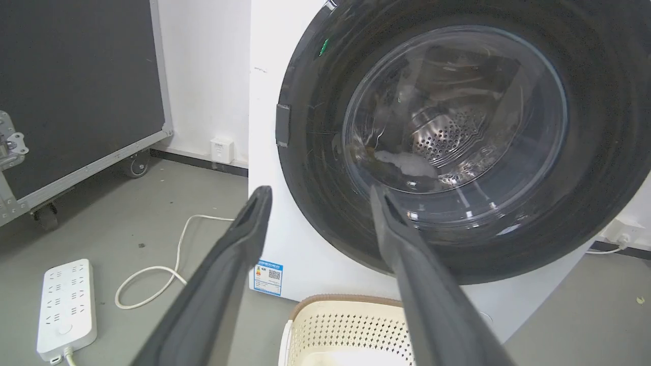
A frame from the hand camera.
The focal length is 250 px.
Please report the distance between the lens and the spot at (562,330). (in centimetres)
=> It's 64.1 cm away.
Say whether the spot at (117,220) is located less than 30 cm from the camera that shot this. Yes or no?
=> No.
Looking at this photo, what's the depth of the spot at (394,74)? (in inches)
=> About 14.1 in from the camera.
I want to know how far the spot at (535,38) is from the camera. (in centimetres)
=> I'd estimate 27.5 cm.
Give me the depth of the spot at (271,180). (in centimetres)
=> 45.0 cm or so.
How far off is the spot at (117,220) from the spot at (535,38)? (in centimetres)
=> 111.6 cm or so.
